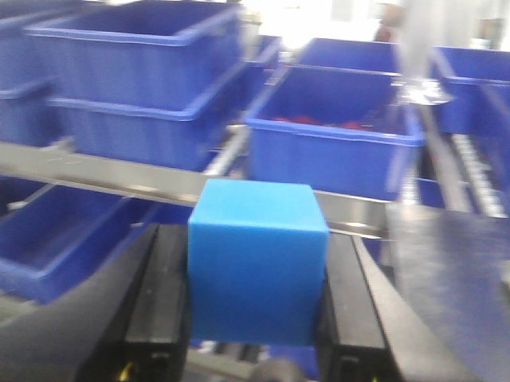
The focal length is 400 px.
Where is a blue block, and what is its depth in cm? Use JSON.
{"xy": [259, 234], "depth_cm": 9.4}
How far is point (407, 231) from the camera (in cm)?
67.9
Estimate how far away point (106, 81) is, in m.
0.89
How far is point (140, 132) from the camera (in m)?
0.90
